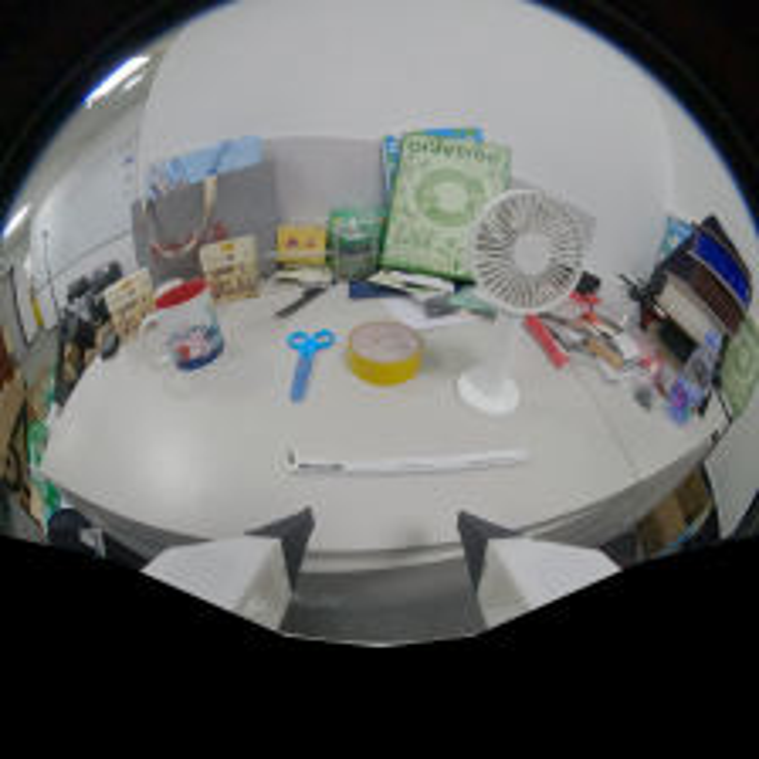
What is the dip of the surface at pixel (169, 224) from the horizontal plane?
about 83 deg
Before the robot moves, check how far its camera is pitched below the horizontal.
about 41 deg
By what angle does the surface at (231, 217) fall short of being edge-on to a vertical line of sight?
about 4 deg
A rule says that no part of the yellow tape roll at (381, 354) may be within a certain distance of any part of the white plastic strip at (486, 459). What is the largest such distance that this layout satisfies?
about 0.10 meters
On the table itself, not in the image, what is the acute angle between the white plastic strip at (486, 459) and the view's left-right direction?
about 2 deg
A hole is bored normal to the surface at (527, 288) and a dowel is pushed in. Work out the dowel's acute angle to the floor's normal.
about 81 deg
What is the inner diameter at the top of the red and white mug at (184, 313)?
about 0.07 meters
